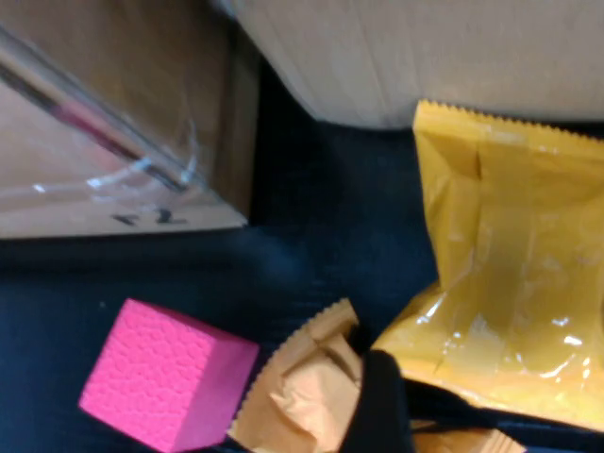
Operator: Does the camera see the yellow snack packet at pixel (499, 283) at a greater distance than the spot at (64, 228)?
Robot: No
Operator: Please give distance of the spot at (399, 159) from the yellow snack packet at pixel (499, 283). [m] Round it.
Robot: It comes to 0.07 metres.
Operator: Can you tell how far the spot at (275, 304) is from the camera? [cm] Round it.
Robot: That's 23 centimetres.
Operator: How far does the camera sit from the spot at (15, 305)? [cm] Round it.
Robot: It's 27 centimetres away.
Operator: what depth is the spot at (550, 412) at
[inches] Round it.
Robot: That's 7 inches.
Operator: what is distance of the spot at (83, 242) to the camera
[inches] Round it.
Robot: It's about 10 inches away.
